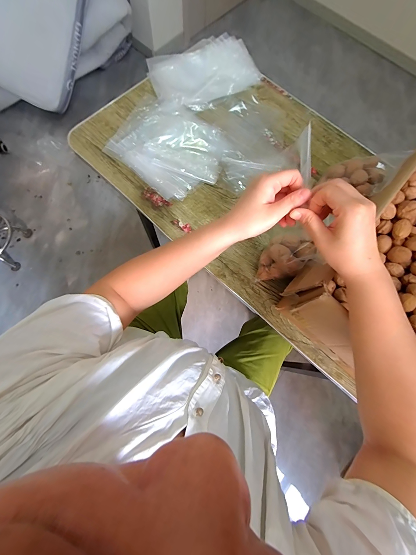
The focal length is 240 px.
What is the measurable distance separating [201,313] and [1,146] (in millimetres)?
1565

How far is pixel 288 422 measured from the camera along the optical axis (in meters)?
1.129

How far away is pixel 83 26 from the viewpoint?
47.62 inches

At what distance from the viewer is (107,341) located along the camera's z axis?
1.032 feet

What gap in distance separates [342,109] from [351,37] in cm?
79.6

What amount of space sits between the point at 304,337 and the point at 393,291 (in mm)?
242

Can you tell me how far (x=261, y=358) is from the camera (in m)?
0.646

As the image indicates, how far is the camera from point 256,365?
0.640m

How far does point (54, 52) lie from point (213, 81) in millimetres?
1264

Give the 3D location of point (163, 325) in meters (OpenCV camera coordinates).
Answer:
(-0.121, 0.131, 0.657)

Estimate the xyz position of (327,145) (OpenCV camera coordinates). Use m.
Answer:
(0.313, -0.346, 0.631)

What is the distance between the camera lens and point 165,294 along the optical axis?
0.410 meters

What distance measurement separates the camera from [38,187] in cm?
143.3

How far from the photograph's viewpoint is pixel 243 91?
646 millimetres

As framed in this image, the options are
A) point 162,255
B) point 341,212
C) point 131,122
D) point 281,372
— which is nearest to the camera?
point 341,212

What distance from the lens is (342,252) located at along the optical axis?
283 mm

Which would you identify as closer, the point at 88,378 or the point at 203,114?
the point at 88,378

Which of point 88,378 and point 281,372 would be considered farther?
point 281,372

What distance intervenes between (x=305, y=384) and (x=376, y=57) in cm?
251.4

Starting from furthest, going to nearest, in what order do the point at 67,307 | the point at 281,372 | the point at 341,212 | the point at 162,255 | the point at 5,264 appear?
the point at 5,264, the point at 281,372, the point at 162,255, the point at 67,307, the point at 341,212

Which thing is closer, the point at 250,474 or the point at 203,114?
the point at 250,474

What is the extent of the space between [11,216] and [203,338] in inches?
51.86

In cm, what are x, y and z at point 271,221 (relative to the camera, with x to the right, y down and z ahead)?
(8.3, -7.3, 31.3)
